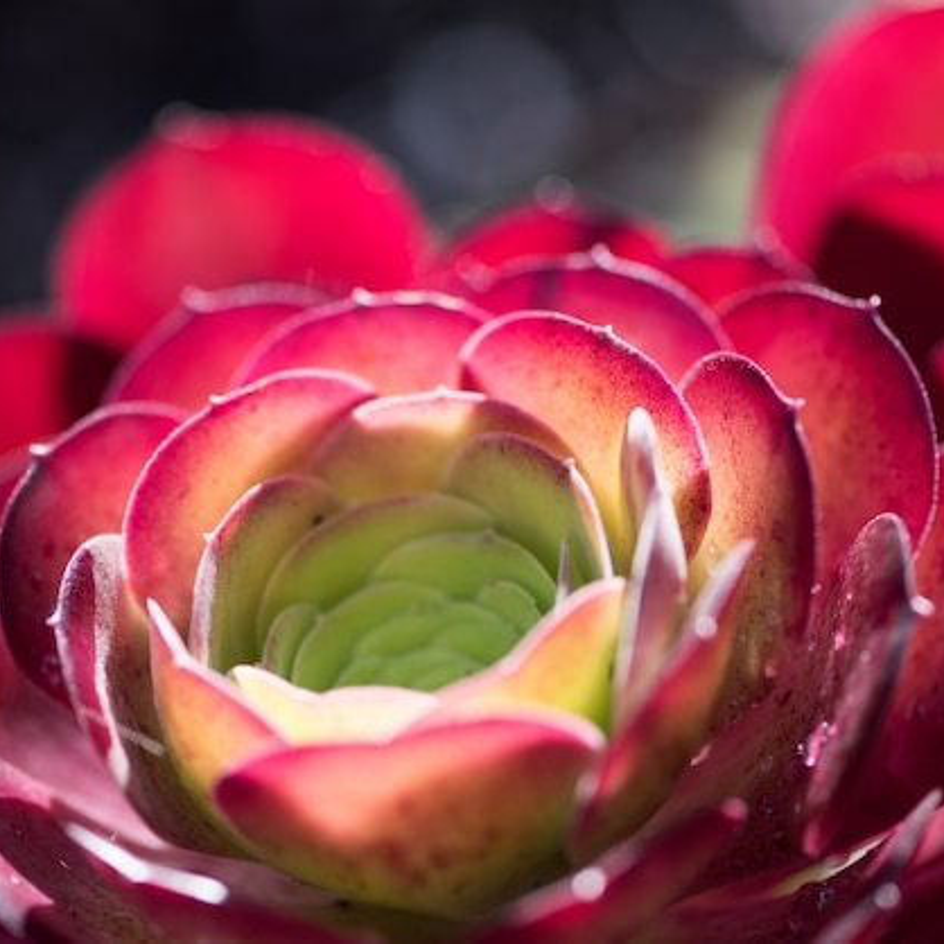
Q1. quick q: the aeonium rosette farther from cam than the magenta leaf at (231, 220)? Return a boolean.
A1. False

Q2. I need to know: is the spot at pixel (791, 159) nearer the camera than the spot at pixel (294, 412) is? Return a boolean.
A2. False

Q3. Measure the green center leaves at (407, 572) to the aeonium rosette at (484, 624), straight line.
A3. Straight line: 0.9 centimetres.

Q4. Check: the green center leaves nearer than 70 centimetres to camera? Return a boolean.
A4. True

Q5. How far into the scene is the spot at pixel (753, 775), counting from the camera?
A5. Looks like 24.4 centimetres.

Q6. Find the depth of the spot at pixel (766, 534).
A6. About 24.4 centimetres.

